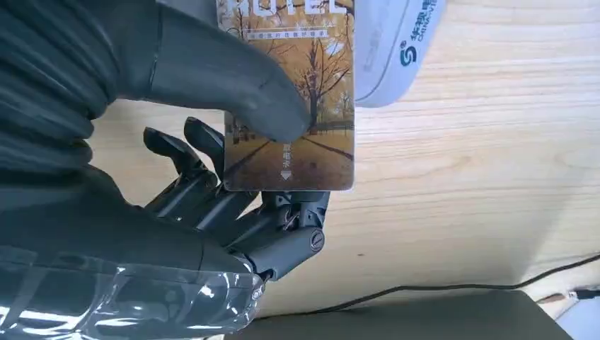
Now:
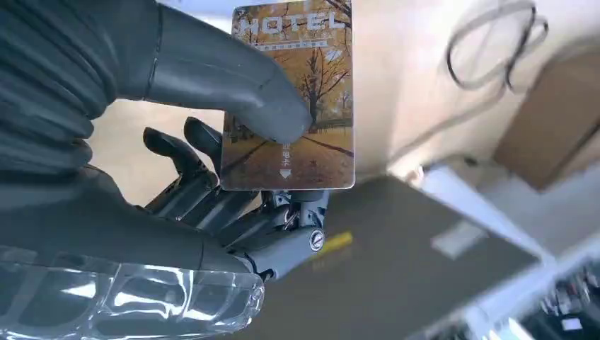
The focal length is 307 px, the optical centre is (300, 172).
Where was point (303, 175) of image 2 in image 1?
moved
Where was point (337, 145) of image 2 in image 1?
moved
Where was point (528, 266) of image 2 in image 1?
out of view
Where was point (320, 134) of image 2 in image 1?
moved
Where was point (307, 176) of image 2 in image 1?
moved
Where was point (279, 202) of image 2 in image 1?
moved
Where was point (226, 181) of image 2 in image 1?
moved
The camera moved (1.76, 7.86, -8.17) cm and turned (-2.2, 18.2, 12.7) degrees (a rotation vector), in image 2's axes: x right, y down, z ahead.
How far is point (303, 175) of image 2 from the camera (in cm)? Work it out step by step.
Match in image 1: it moved, so can't triangulate
Depth ≈ 12.3 cm
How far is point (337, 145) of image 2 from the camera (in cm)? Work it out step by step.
Match in image 1: it moved, so can't triangulate
Depth ≈ 12.1 cm
